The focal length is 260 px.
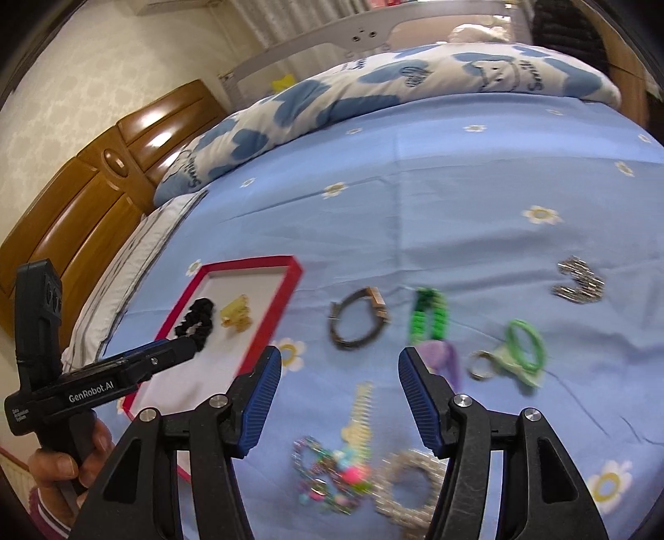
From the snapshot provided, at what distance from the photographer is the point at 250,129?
0.721 meters

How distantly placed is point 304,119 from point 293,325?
2.334 ft

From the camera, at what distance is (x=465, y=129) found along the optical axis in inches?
16.35

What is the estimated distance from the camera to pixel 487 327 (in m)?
0.187

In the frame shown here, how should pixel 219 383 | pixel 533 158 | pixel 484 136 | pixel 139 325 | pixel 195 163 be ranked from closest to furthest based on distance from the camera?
pixel 219 383 < pixel 533 158 < pixel 484 136 < pixel 139 325 < pixel 195 163

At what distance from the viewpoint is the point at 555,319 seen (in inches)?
6.28

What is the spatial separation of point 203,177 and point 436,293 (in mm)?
927

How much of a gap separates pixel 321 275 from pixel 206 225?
43.7cm

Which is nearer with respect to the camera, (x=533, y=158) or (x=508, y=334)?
(x=508, y=334)

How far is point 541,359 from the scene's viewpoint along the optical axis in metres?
0.129

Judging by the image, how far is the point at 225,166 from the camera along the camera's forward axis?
31.01 inches

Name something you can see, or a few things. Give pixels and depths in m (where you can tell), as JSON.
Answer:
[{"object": "green braided bracelet", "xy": [430, 316]}, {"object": "beaded bracelet", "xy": [328, 474]}, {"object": "silver chain", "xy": [579, 281]}, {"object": "red-rimmed tray", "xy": [249, 263], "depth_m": 0.352}, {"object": "comb", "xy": [361, 407], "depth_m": 0.185}, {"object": "watch", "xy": [359, 322], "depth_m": 0.242}]

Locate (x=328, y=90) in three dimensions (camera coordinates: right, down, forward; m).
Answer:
(-0.028, -0.616, 0.637)

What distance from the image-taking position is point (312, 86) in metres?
0.664

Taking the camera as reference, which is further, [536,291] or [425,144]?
[425,144]

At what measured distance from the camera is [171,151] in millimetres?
991

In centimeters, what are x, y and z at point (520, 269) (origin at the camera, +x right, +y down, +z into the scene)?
(17.9, -1.5, 20.4)

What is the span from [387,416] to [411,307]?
0.102m
